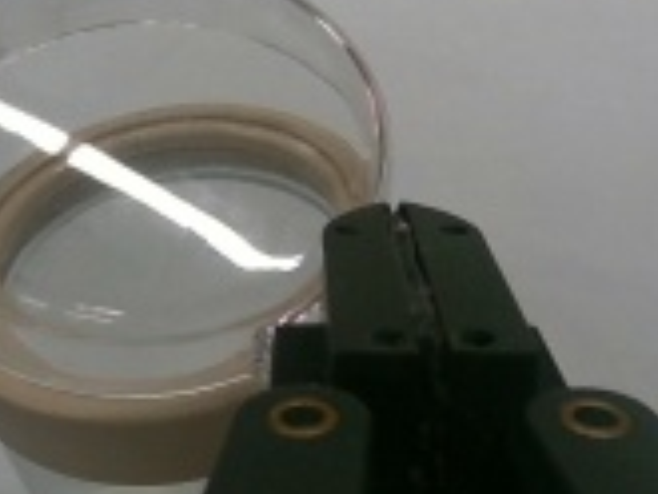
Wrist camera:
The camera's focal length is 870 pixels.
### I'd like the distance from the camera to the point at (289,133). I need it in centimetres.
roughly 16.2 centimetres

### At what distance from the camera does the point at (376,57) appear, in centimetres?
roughly 36.7 centimetres

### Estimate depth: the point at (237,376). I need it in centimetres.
roughly 10.5 centimetres

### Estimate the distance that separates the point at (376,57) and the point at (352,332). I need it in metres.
roughly 0.298 metres

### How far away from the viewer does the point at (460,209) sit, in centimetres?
roughly 29.2 centimetres

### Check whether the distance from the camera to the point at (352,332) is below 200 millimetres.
yes

